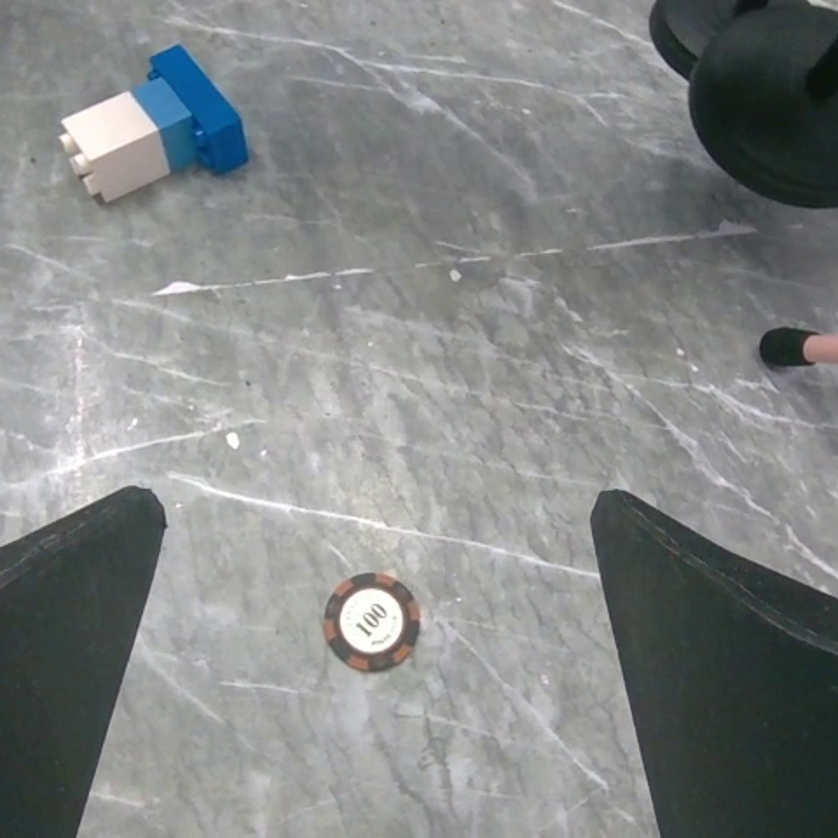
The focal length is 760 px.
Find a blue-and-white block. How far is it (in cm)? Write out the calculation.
Pixel: (161, 130)
Opposite edges: (88, 188), (219, 95)
Apparent span = √((219 − 88)² + (188 − 95)²) = 161 px
Real span ≈ 8.3 cm
Depth = focal length × real span / apparent span = 760 × 8.3 / 161 = 39.2 cm
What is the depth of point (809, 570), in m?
0.343
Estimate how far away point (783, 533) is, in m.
0.350
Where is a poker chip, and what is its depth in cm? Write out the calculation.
Pixel: (372, 611)
Opposite edges: (371, 573), (371, 671)
Apparent span = 671 − 573 = 98 px
Real span ≈ 4.0 cm
Depth = focal length × real span / apparent span = 760 × 4.0 / 98 = 31.0 cm
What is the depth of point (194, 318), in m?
0.373
